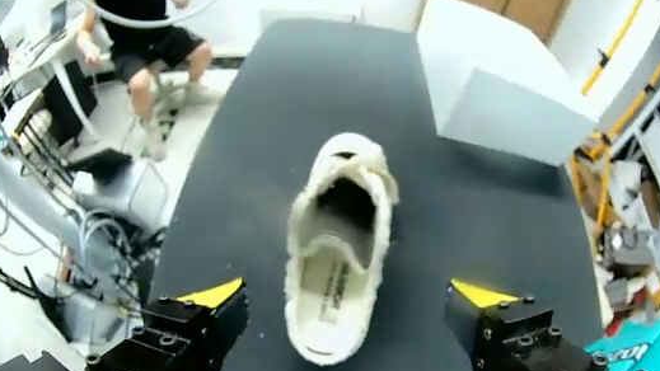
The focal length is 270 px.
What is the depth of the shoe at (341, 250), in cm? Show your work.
Real size: about 8.3 cm
Opposite edges: (286, 239), (384, 259)
Size in the image = sqrt((384 - 286)^2 + (259 - 239)^2) = 100 px
Depth = focal length * real size / size in the image = 270 * 8.3 / 100 = 22.4 cm
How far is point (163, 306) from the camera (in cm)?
6.8
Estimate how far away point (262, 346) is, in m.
0.234
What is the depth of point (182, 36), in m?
0.952
